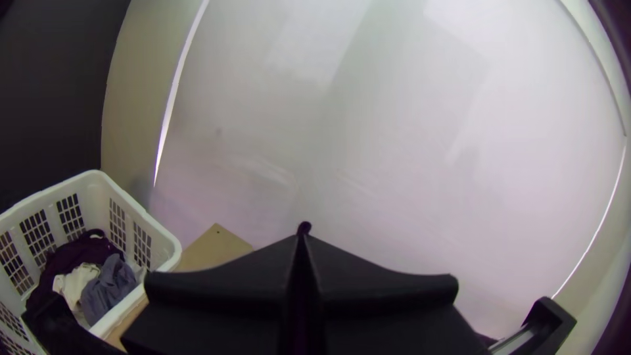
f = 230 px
From where the camera sits, does the surface at (243,233) lie nearer than the surface at (359,71)?

No.

Now find how far the surface at (349,118) is from the surface at (243,233). Tell me briefly.

That's roughly 18.6 in.

Give the depth of the surface at (275,14) relative to the camera. Tell me briefly.

18.4 in.

